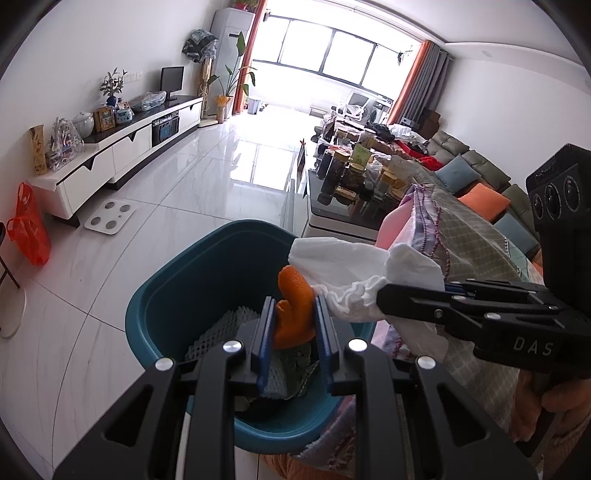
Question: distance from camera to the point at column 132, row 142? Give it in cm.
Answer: Somewhere near 115.9 cm.

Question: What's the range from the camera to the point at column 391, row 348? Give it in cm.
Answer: That's 13.0 cm.

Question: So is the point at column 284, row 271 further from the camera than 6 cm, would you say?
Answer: yes

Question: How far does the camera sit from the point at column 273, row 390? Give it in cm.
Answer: I'd estimate 23.2 cm.

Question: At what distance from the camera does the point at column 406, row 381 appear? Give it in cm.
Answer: Somewhere near 6.4 cm.

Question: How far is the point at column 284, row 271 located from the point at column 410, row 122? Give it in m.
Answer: About 3.660 m.

